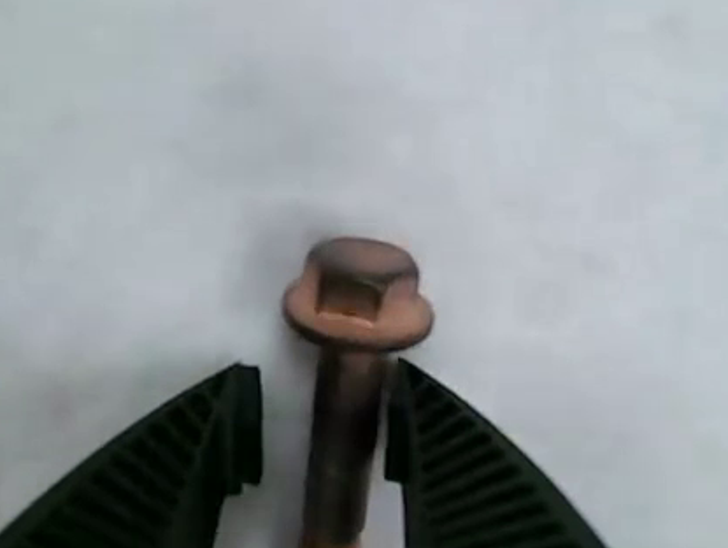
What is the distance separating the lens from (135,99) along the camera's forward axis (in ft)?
0.36

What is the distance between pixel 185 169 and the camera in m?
0.11

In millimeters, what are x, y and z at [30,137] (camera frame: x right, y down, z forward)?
(-48, -20, 111)

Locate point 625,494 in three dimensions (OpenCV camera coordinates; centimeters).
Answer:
(4.3, 3.6, 13.4)

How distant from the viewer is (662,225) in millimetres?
121

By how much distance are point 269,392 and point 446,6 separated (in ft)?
0.21

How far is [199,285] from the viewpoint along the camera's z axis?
4.70 inches

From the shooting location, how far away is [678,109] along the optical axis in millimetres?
116

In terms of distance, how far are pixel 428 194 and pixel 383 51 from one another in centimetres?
2.1

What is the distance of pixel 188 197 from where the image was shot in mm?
115

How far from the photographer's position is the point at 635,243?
0.399 feet

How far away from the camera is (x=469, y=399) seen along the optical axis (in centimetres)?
12.8

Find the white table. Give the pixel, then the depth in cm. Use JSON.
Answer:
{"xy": [4, 69], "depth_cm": 10.9}

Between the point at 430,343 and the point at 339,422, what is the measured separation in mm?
19

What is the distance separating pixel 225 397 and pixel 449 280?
1.51 inches
